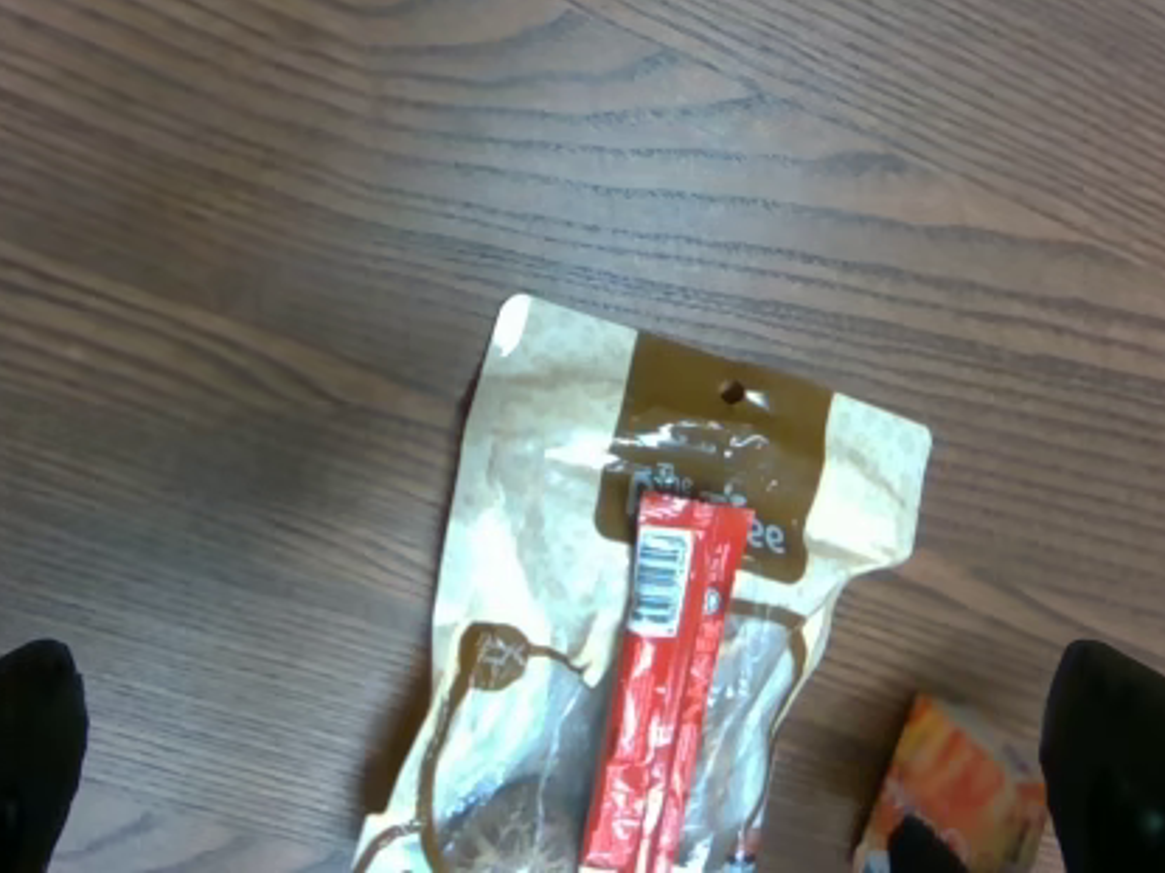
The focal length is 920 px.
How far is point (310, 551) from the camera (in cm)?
28.4
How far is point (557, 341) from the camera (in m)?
0.28
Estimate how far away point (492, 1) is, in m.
0.27
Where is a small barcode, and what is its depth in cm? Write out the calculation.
Pixel: (661, 568)
Edges: (655, 636), (665, 527)
Apparent span = √((665 − 655)² + (636 − 527)²) = 109 px
Physical span ≈ 3.3 cm
Depth = focal length × physical span ÷ apparent span = 920 × 3.3 ÷ 109 = 27.9 cm
